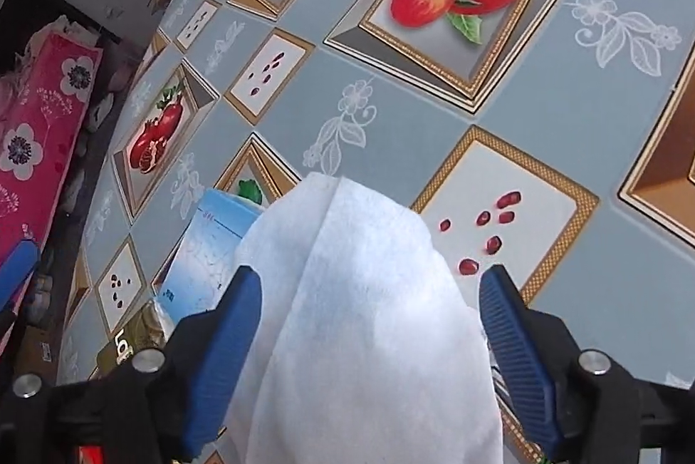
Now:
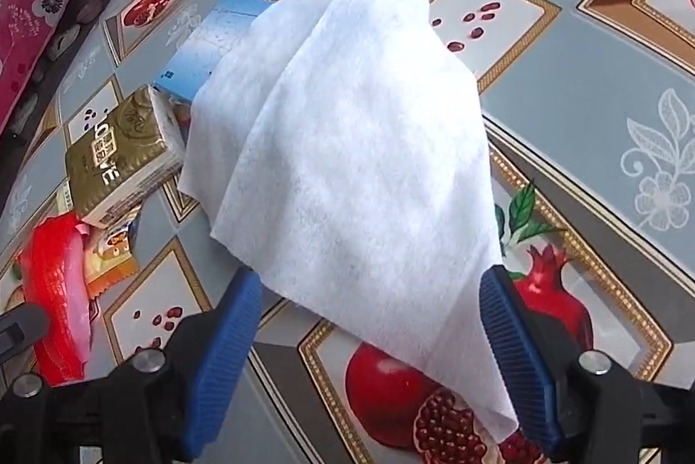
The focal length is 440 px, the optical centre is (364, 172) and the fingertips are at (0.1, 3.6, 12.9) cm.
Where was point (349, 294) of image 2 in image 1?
out of view
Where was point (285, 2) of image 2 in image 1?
[267, 223]
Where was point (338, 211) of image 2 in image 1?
out of view
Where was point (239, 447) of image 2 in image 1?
out of view
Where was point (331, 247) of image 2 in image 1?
out of view
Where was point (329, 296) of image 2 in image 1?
out of view
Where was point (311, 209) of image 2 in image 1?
out of view
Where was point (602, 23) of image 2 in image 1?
[650, 223]
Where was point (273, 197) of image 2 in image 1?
out of view
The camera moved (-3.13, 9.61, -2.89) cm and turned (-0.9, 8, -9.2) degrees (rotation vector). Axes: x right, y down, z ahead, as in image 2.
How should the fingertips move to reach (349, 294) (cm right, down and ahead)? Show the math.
Same point in image 1: out of view, so can't triangulate
Depth ≈ 14.5 cm
Right of the camera = (x - centre x) · depth / focal length = (349 - 364) · 14.5 / 440 = -0.5 cm
Down from the camera = (y - centre y) · depth / focal length = (294 - 172) · 14.5 / 440 = 4.0 cm
From the fingertips = (right, down, depth) - fingertips = (-0.5, 4.0, 14.5) - (0.1, 3.6, 12.9) = (-0.6, 0.4, 1.6) cm
Between the fingers? maybe
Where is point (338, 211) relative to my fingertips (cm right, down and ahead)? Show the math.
Same point in image 1: out of view, so can't triangulate
Depth ≈ 14.9 cm
Right of the camera = (x - centre x) · depth / focal length = (338 - 364) · 14.9 / 440 = -0.9 cm
Down from the camera = (y - centre y) · depth / focal length = (211 - 172) · 14.9 / 440 = 1.3 cm
From the fingertips = (right, down, depth) - fingertips = (-0.9, 1.3, 14.9) - (0.1, 3.6, 12.9) = (-1.0, -2.3, 2.0) cm
Between the fingers? no
